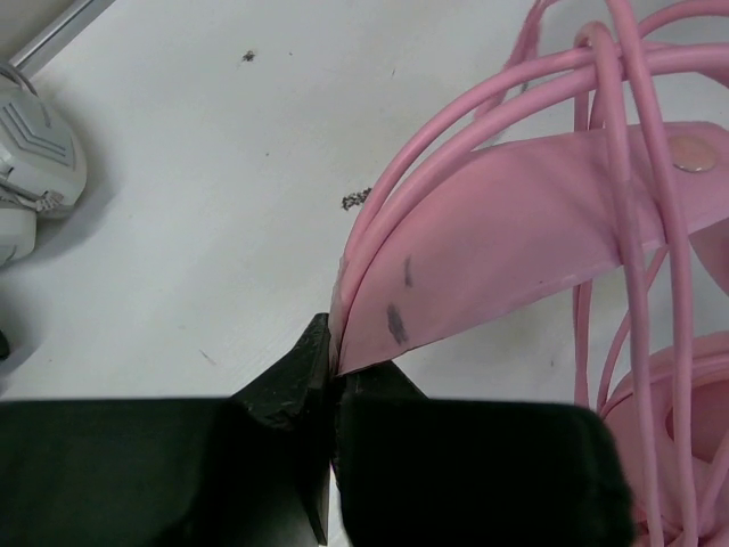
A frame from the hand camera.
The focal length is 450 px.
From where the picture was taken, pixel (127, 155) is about 15.4 in away.
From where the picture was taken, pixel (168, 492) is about 1.2 in away.
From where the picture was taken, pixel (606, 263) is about 3.6 in away.
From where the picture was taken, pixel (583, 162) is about 4.1 in away.
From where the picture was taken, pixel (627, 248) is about 3.7 in away.
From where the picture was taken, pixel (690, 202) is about 3.7 in away.
